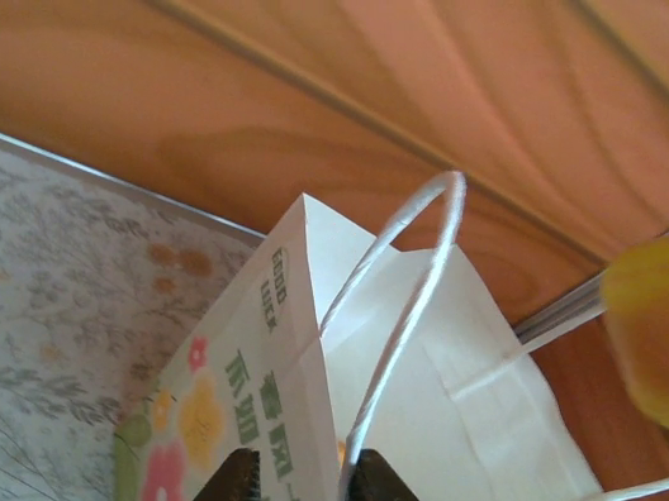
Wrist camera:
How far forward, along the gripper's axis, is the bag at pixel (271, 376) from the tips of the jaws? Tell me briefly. 91 mm in the pointing direction.
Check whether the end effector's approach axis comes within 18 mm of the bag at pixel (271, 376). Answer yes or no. no
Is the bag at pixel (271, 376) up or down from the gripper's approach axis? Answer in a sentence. It's down in the gripper's frame.
